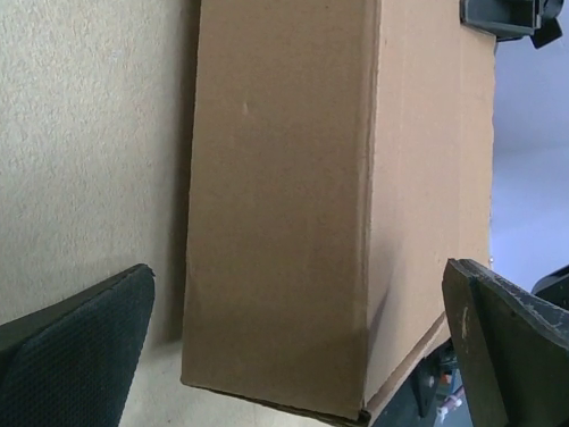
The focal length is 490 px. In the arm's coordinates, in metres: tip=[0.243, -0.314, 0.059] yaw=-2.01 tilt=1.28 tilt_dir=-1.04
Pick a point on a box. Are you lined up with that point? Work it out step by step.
Box: at (342, 161)
Going straight down, the gripper lands at: (305, 267)
Gap right in the picture ≈ -0.006 m (measured in the arm's xy plane; from this camera angle, the point appears right of the landing spot)
Gap up in the picture ≈ 0.030 m
Picture right, in the arm's axes = (cos(yaw), sin(yaw)) = (cos(-2.01), sin(-2.01)) = (-0.425, -0.905)
Picture up, in the arm's axes = (-sin(yaw), cos(yaw)) = (0.905, -0.425)
Move = gap right · picture right + gap up · picture up = -0.006 · (-0.425, -0.905) + 0.030 · (0.905, -0.425) = (0.030, -0.007) m
New position = tip + move = (0.243, -0.314) + (0.030, -0.007) = (0.273, -0.321) m
Length of the move = √(0.030² + (-0.007)²) = 0.031 m
Lined up (within 0.02 m)? 0.031 ≥ 0.02, so no
